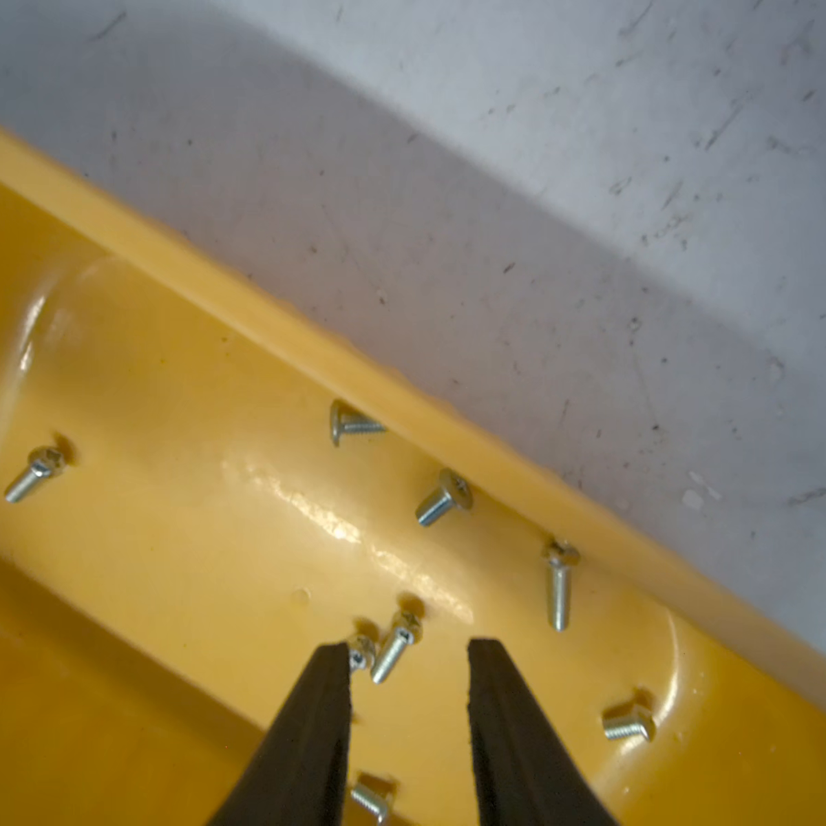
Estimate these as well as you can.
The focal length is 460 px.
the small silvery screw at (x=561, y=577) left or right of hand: Right.
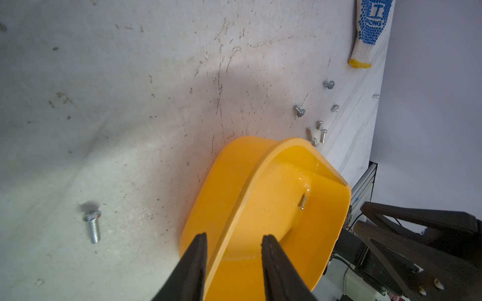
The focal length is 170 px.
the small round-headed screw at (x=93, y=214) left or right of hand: Left.
